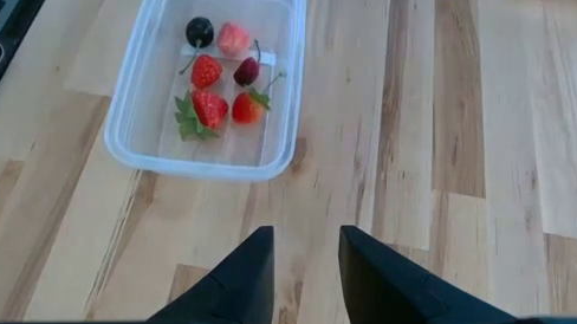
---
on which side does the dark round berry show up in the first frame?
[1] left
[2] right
1

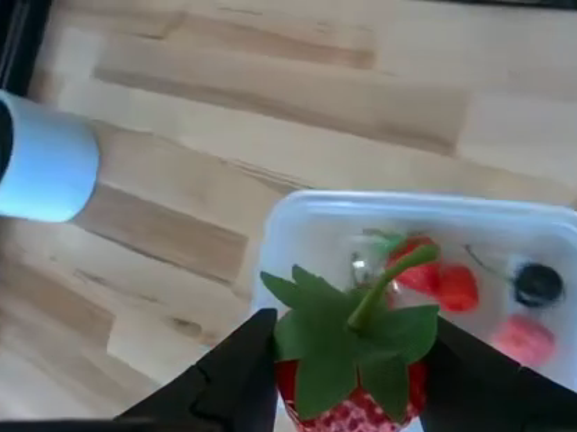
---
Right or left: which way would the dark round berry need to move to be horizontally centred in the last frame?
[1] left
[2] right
1

